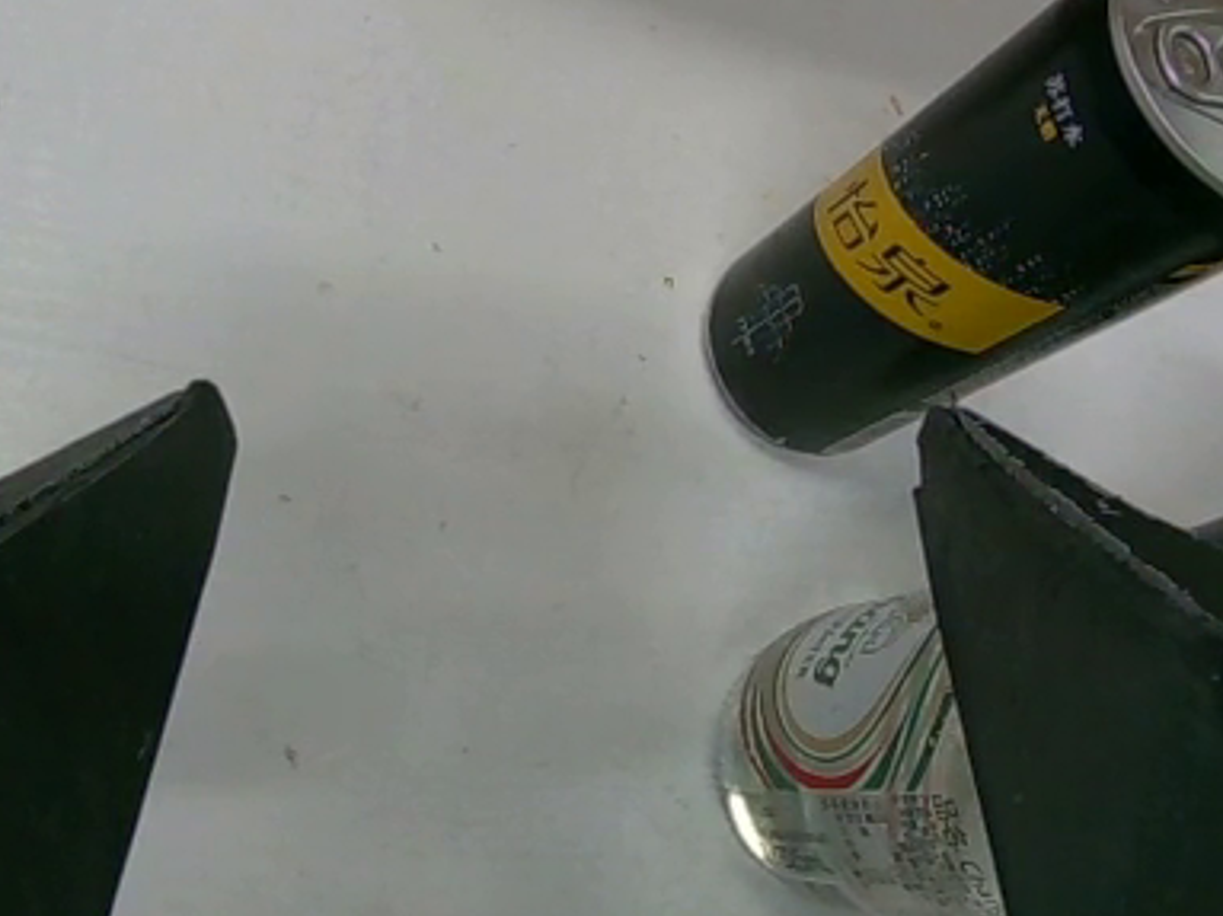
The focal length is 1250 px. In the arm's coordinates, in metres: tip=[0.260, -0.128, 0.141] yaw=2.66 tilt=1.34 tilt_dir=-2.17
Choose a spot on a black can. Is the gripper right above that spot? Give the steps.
Black can: at (1039, 193)
Where the gripper would land: (308, 600)
Gap right in the picture ~ 0.087 m
Gap up in the picture ~ 0.056 m
Picture right, in the arm's axes = (cos(yaw), sin(yaw)) = (cos(2.66), sin(2.66)) = (-0.886, 0.463)
Picture up, in the arm's axes = (-sin(yaw), cos(yaw)) = (-0.463, -0.886)
Move = gap right * picture right + gap up * picture up = 0.087 * (-0.886, 0.463) + 0.056 * (-0.463, -0.886) = (-0.103, -0.009) m
New position = tip + move = (0.260, -0.128) + (-0.103, -0.009) = (0.157, -0.137) m
Length of the move = sqrt((-0.103)**2 + (-0.009)**2) = 0.103 m
Lined up (within 0.02 m)? 0.103 >= 0.02, so no
